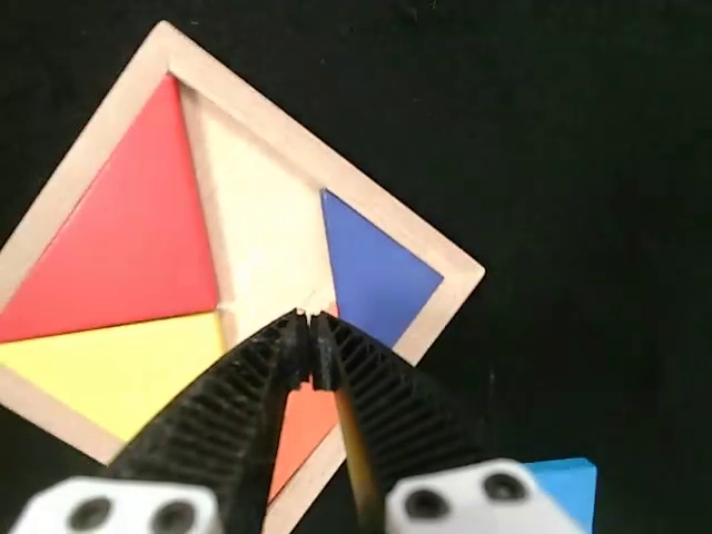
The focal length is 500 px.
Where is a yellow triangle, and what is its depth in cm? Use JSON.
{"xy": [117, 373], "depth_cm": 15.9}
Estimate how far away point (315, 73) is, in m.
0.157
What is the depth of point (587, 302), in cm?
17.6
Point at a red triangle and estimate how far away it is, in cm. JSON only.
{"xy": [127, 260], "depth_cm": 15.5}
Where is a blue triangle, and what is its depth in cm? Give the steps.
Pixel: (384, 284)
Edge pixels: (336, 297), (384, 233)
Apparent size = √((384 − 336)² + (297 − 233)²) = 80 px
Physical size ≈ 2.6 cm
Depth = focal length × physical size ÷ apparent size = 500 × 2.6 ÷ 80 = 16.2 cm
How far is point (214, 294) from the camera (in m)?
0.158
